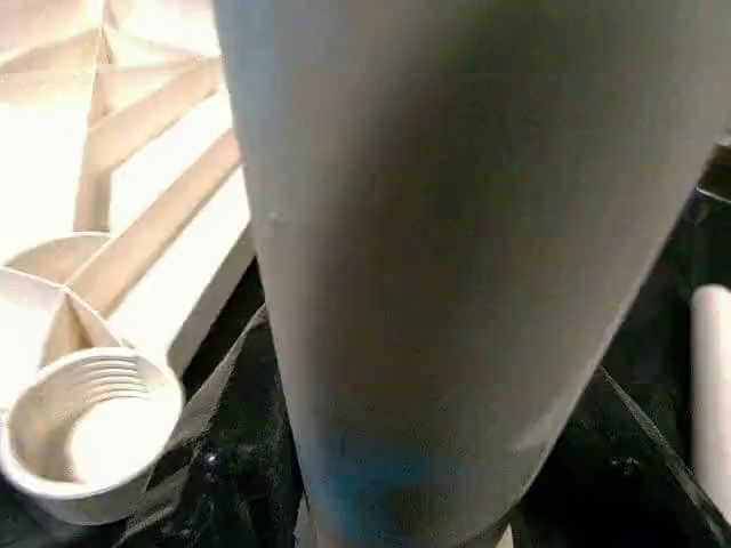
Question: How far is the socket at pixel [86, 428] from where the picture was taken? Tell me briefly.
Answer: Approximately 6.0 in.

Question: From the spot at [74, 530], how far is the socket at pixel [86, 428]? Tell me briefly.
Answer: About 1.3 in, straight-line.

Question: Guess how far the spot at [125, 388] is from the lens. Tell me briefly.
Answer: I'd say 6.3 in.

